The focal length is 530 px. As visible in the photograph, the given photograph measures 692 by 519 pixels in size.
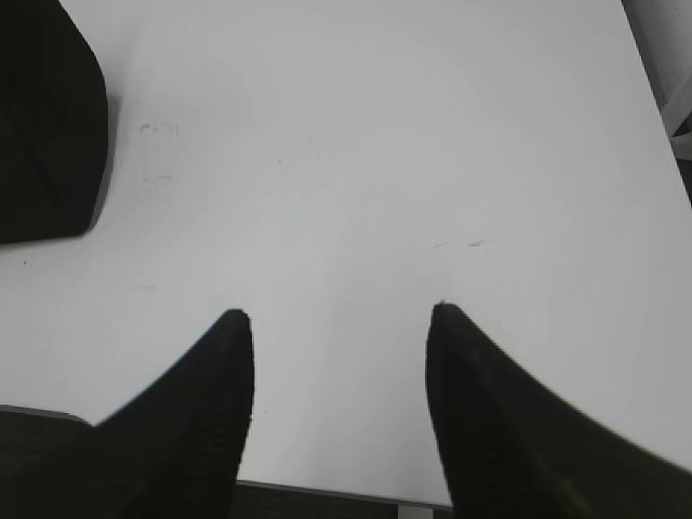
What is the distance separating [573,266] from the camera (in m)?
0.412

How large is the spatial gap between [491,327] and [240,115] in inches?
11.01

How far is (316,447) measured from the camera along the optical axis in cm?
32.5

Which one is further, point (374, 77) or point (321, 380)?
point (374, 77)

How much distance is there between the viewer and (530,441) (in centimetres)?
7.0

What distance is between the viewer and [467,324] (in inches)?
4.18

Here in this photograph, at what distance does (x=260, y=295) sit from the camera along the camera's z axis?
37.8cm

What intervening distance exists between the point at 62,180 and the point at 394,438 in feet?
0.875

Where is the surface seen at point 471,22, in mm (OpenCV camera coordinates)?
(134, -235, 578)

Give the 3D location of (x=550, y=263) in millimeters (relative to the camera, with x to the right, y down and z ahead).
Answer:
(156, 18, 412)

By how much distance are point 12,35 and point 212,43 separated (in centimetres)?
26.2

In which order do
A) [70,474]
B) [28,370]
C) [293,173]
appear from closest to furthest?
[70,474] → [28,370] → [293,173]

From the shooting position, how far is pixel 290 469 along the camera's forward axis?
0.317 meters

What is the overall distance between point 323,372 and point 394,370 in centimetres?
4.7

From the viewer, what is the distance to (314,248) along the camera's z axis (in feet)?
1.323

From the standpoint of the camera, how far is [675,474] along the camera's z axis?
6.3 centimetres

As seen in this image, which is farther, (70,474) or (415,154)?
(415,154)

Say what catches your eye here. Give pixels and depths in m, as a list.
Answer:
- bag (43, 120): 0.316 m
